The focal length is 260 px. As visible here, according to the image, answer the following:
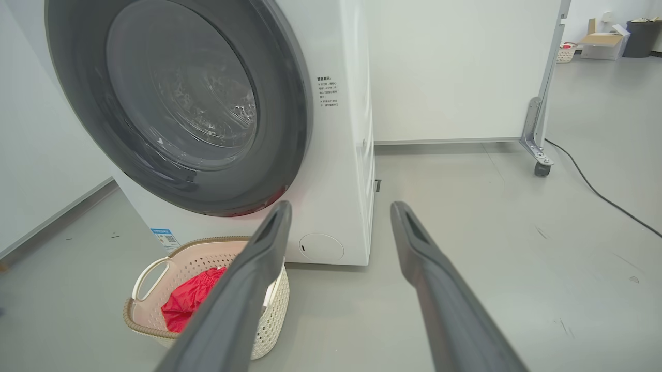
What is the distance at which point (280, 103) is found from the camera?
0.378 meters

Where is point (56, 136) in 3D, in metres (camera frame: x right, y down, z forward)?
(-1.058, -0.269, 0.925)

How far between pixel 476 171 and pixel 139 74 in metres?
1.009

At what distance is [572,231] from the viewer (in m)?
0.629

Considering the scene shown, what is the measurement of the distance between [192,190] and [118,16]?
300 millimetres

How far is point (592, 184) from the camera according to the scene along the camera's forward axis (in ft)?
2.497

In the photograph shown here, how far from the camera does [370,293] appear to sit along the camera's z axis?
58.3cm

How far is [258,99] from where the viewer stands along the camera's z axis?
15.28 inches

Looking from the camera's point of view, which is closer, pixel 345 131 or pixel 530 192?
pixel 345 131

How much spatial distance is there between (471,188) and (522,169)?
0.755 feet

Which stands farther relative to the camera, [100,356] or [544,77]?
[544,77]

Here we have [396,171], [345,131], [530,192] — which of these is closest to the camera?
[345,131]

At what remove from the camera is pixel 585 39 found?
82.61 inches

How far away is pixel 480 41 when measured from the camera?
2.557 ft

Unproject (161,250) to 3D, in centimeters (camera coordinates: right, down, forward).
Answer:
(-54.4, 14.6, 80.5)

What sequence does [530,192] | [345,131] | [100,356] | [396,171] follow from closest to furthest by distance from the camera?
[345,131] < [100,356] < [530,192] < [396,171]

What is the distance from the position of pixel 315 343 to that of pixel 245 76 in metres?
0.510

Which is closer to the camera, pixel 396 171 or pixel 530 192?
pixel 530 192

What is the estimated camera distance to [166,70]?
0.446 metres

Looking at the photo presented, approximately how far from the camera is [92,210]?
1.109 metres

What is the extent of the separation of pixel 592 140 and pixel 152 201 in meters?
1.558

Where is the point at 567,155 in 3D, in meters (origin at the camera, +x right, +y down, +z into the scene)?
(0.889, -0.188, 0.917)

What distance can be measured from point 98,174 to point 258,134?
3.707 feet
